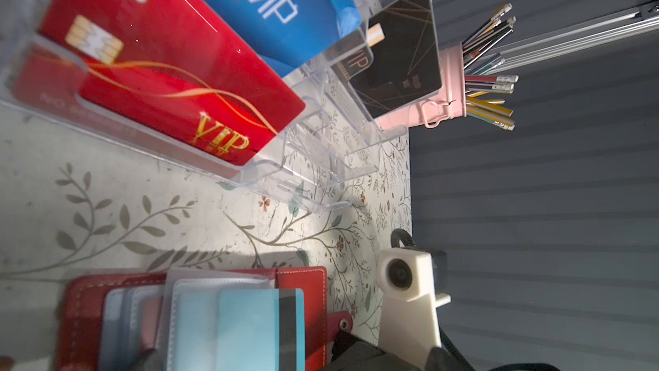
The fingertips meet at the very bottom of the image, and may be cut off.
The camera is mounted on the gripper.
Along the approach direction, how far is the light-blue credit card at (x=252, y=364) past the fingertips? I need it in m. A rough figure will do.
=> That'd be 0.02 m.
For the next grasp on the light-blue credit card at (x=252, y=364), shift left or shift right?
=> From what I can see, left.
